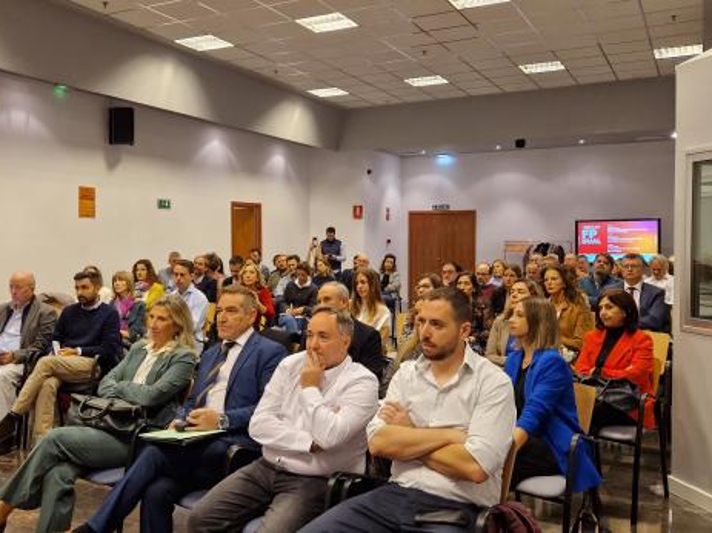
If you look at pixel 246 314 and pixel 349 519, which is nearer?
pixel 349 519

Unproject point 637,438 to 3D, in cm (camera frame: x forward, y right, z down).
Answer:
(414, 154, 94)

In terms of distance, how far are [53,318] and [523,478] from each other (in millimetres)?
4058

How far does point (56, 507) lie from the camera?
126 inches

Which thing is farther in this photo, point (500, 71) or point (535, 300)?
point (500, 71)

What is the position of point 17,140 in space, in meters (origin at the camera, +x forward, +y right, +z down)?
(8.68, -4.16, -1.55)

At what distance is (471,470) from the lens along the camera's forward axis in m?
2.44

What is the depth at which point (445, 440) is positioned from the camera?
8.27 ft

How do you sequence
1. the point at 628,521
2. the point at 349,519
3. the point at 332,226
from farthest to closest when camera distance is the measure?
the point at 332,226 → the point at 628,521 → the point at 349,519

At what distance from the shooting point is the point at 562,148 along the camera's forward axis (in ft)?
51.5

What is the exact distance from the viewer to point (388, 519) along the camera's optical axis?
2541 mm

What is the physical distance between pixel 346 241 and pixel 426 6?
7.05 metres

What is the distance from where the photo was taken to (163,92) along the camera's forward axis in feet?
34.0

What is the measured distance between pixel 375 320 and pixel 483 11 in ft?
15.9

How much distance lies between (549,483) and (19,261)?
7509mm

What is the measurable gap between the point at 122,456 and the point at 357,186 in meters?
12.2

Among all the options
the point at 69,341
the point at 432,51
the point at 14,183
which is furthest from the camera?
the point at 432,51

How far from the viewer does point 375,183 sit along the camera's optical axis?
16002 millimetres

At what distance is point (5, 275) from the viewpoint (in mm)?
8549

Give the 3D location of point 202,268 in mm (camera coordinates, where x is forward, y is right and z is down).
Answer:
(9561, -2043, 20)

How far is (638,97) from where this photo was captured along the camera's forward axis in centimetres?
1324

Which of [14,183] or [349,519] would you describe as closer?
[349,519]

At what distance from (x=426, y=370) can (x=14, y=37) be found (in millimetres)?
7320
